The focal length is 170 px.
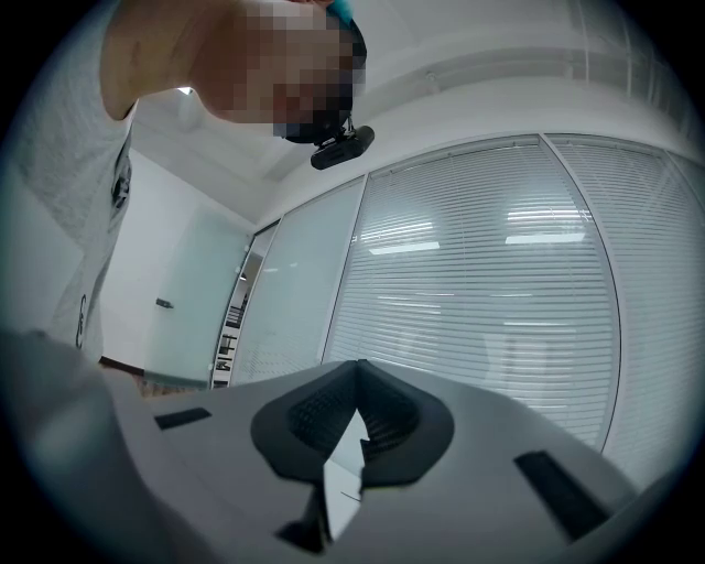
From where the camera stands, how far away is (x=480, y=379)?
358 millimetres

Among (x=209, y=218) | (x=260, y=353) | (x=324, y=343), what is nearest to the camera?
(x=324, y=343)

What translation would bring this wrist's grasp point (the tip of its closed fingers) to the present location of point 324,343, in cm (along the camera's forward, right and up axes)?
(62.1, -12.7, -23.2)

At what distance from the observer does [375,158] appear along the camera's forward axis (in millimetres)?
1006

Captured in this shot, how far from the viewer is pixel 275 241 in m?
1.46

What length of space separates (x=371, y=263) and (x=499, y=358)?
0.59 m

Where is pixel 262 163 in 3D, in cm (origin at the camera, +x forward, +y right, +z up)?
(204.5, -139.1, 179.4)

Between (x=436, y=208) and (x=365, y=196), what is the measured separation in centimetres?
46.8

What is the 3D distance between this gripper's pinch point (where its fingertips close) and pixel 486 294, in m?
0.53

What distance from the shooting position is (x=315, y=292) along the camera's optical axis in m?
0.89

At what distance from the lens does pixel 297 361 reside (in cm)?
78.7

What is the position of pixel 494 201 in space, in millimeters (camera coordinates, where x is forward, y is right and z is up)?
(496, 544, 310)

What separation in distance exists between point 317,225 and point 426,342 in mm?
995

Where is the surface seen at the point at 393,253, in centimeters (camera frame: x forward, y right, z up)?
(69.1, 17.0, 11.5)

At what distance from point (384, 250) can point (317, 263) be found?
1.404 feet

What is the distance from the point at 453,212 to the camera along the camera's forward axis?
590 millimetres

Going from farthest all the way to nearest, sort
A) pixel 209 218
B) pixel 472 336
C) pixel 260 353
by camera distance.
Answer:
pixel 209 218 → pixel 260 353 → pixel 472 336

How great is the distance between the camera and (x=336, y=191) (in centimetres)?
116.4

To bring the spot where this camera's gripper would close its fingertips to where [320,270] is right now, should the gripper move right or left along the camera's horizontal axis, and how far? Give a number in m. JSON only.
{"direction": "left", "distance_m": 0.186}

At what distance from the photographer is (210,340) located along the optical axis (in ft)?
5.63

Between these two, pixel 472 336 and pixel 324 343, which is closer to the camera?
pixel 472 336

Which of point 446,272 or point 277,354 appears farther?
point 277,354

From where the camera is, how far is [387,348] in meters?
0.56

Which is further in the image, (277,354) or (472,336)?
(277,354)

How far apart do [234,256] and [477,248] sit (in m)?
2.61

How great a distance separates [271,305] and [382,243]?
0.88 meters

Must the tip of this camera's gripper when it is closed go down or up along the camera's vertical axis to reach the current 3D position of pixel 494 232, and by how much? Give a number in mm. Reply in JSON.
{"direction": "up", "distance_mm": 220}
